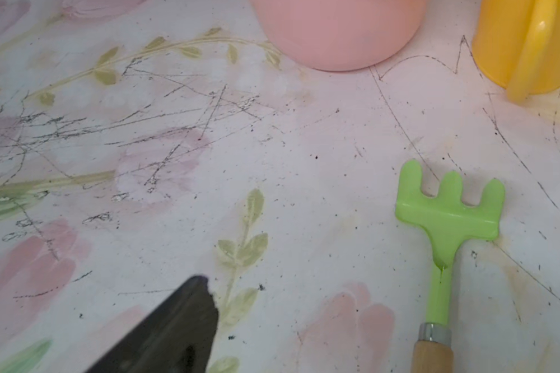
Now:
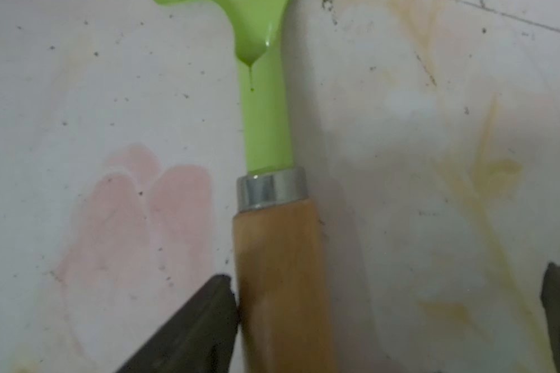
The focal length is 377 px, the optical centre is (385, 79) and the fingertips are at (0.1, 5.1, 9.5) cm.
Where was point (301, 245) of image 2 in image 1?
[446, 372]
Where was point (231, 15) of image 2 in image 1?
[431, 240]
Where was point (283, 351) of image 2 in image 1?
out of view
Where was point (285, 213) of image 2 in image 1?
[443, 350]
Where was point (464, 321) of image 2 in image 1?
out of view
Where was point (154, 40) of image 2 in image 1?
[386, 234]
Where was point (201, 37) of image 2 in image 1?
[410, 243]
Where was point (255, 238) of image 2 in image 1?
[426, 357]
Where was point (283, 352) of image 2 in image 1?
out of view
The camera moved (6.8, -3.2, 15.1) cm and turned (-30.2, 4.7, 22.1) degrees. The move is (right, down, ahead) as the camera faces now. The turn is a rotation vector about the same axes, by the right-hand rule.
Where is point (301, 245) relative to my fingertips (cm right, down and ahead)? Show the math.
Match in image 1: (446, 372)
Lens distortion: small
Without the rotation = (446, 372) rotated by (30.2, -4.7, -22.1) degrees = (457, 104)
Shift in x = 457 - 301 = 156 px
Pixels from centre = 457 - 385 = 72 px
Depth = (focal length * move right - pixels from centre * move ahead) / shift = (377 * 6.8 - 72 * 15.1) / 156 = (2563.6 - 1087.2) / 156 = 1476.4 / 156 = 9.5 cm
Right of the camera ≈ -2.1 cm
Down from the camera ≈ 3.9 cm
Offset = (right, down, depth) - fingertips = (-2.1, 3.9, 9.5) - (0.1, 5.1, 9.5) = (-2.2, -1.2, 0.0) cm
Would the fingertips close on that exact spot? maybe
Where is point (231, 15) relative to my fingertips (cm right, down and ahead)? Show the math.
Match in image 1: (431, 240)
Lens distortion: small
Without the rotation = (431, 240) rotated by (30.2, -4.7, -22.1) degrees = (414, 15)
Shift in x = 414 - 231 = 183 px
Pixels from centre = 414 - 385 = 29 px
Depth = (focal length * move right - pixels from centre * move ahead) / shift = (377 * 6.8 - 29 * 15.1) / 183 = (2563.6 - 437.9) / 183 = 2125.7 / 183 = 11.6 cm
Right of the camera ≈ -4.8 cm
Down from the camera ≈ -1.8 cm
Offset = (right, down, depth) - fingertips = (-4.8, -1.8, 11.6) - (0.1, 5.1, 9.5) = (-4.9, -6.9, 2.1) cm
Would the fingertips close on that exact spot? no
